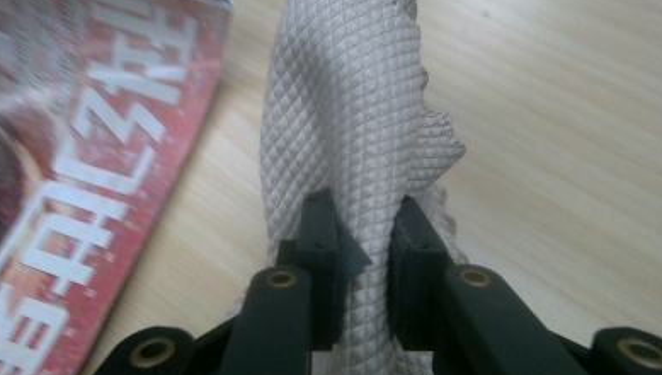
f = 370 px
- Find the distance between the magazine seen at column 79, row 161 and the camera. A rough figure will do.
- The camera is 158 millimeters from the magazine seen at column 79, row 161.
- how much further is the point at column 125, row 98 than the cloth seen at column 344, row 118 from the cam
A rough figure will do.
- Roughly 83 millimeters farther from the camera.
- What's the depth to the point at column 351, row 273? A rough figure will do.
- Close to 81 millimeters.
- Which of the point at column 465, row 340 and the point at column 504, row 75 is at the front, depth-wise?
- Looks like the point at column 465, row 340.
